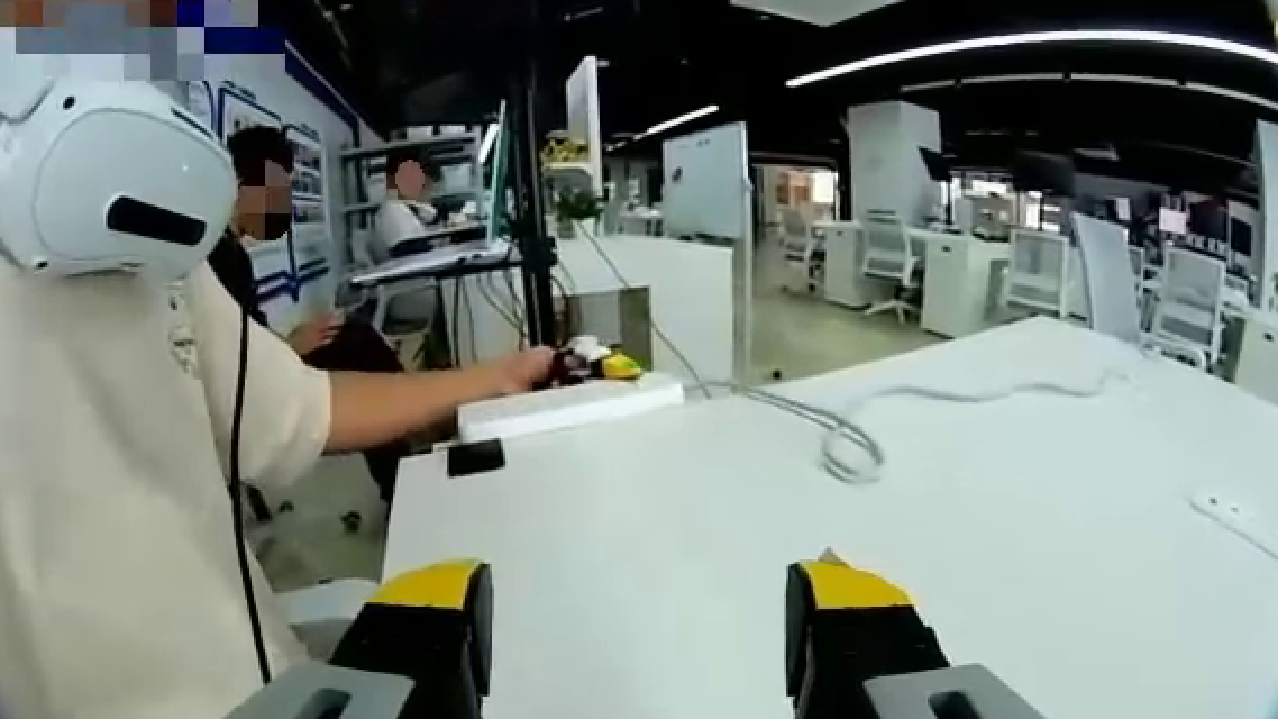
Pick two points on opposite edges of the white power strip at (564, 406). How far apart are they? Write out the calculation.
Physical size ~ 21.9 cm
Opposite edges: (459, 426), (680, 386)
Size in pixels = sqrt((680 - 459)**2 + (426 - 386)**2) = 225 px
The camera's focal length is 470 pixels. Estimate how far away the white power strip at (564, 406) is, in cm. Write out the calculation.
Distance from the camera = focal length * physical size / size in pixels = 470 * 21.9 / 225 = 45.7 cm
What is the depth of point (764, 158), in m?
5.076
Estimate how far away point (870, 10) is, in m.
2.376
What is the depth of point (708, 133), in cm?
228.7
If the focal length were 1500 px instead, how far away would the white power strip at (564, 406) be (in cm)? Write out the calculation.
Distance from the camera = focal length * physical size / size in pixels = 1500 * 21.9 / 225 = 146.0 cm
